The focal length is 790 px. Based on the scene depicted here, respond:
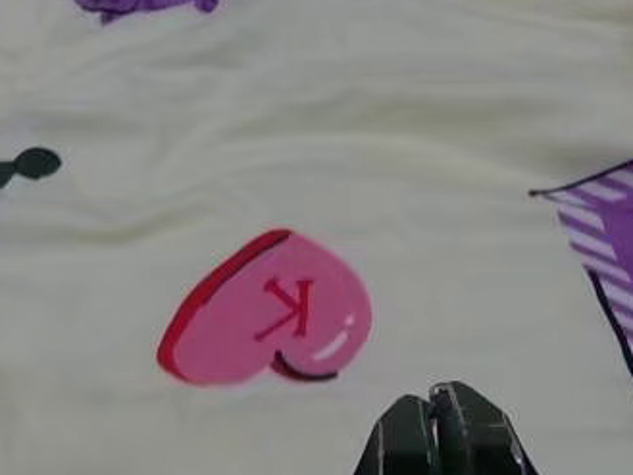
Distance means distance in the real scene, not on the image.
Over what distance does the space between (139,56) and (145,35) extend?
2.4 centimetres

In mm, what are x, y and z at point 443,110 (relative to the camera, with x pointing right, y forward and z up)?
(53, 324, 53)

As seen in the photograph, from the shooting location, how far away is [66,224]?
320 millimetres

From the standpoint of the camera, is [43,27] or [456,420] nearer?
[456,420]

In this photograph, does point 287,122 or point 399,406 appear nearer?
point 399,406

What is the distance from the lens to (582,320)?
0.24 m

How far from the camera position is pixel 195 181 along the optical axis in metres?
0.33

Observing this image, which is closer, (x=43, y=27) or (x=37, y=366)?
(x=37, y=366)

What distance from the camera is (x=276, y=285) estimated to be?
0.28 meters

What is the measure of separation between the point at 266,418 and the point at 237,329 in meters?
0.04

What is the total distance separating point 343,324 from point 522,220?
0.07m

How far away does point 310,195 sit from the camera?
0.31 meters

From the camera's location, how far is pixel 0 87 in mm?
408

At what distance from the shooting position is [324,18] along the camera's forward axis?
0.39m

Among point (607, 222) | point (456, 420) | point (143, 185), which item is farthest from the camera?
point (143, 185)

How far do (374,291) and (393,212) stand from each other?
3.8cm

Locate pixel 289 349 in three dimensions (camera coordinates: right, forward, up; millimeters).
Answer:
(-8, 259, -37)

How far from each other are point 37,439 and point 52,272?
73 millimetres

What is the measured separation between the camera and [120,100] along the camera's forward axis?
0.38 m

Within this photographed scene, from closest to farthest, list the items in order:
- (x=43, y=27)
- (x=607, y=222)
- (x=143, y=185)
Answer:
(x=607, y=222) < (x=143, y=185) < (x=43, y=27)

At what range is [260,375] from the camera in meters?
0.25

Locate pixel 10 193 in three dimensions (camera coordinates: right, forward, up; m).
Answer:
(-0.127, 0.336, 0.018)
